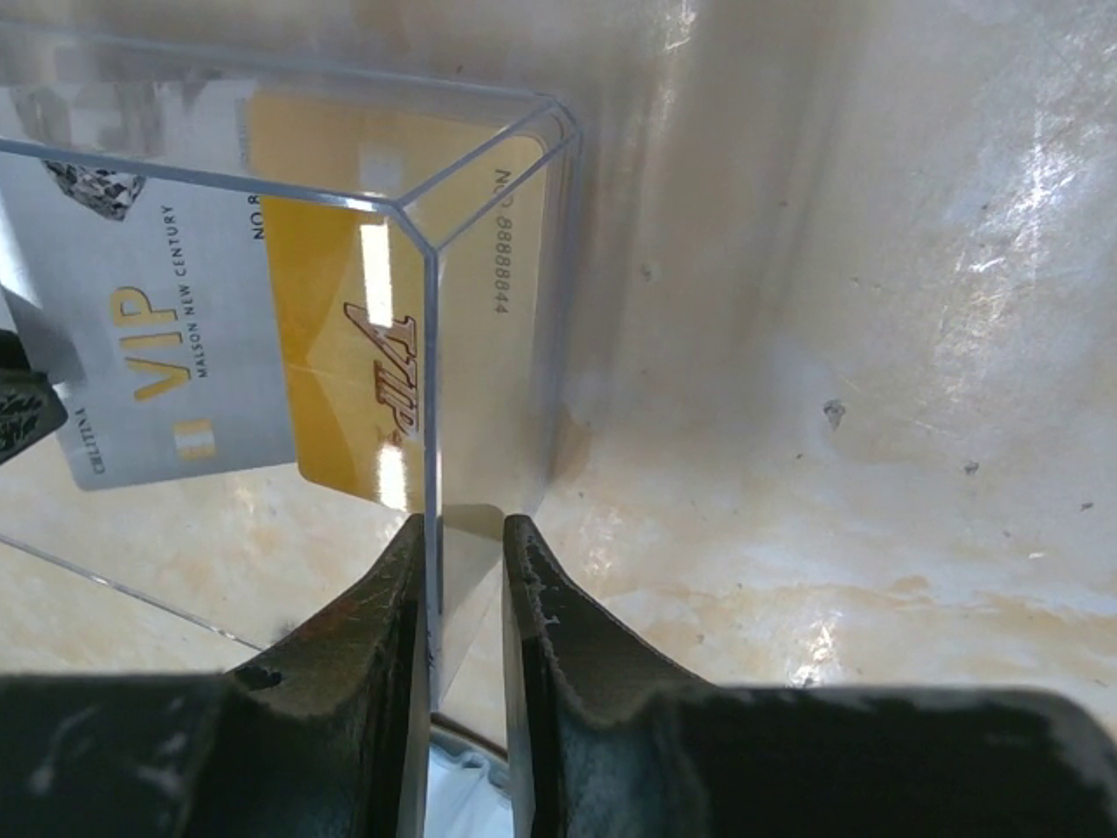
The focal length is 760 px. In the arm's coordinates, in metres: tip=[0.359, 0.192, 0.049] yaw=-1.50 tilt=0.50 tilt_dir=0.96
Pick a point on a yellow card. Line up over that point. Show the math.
Yellow card: at (335, 332)
Spot straight below the gripper: (494, 494)
Error right in the image: about -0.034 m
Error up in the image: about 0.031 m
Image right, in the arm's axes = (cos(yaw), sin(yaw)) = (cos(-1.50), sin(-1.50)) = (0.071, -0.997)
Image up, in the arm's axes = (-sin(yaw), cos(yaw)) = (0.997, 0.071)
Move = error right * image right + error up * image up = -0.034 * (0.071, -0.997) + 0.031 * (0.997, 0.071) = (0.028, 0.036) m
Goal = tip + move = (0.359, 0.192) + (0.028, 0.036) = (0.387, 0.228) m
Length of the move = sqrt(0.028^2 + 0.036^2) = 0.046 m
Lined up already (within 0.02 m)? 0.046 >= 0.02, so no
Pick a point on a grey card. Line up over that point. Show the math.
Grey card: at (161, 332)
Spot straight below the gripper: (494, 494)
Error right in the image: about -0.068 m
Error up in the image: about 0.031 m
Image right, in the arm's axes = (cos(yaw), sin(yaw)) = (cos(-1.50), sin(-1.50)) = (0.071, -0.997)
Image up, in the arm's axes = (-sin(yaw), cos(yaw)) = (0.997, 0.071)
Move = error right * image right + error up * image up = -0.068 * (0.071, -0.997) + 0.031 * (0.997, 0.071) = (0.026, 0.070) m
Goal = tip + move = (0.359, 0.192) + (0.026, 0.070) = (0.385, 0.262) m
Length of the move = sqrt(0.026^2 + 0.070^2) = 0.075 m
Lined up already (within 0.02 m)? 0.075 >= 0.02, so no
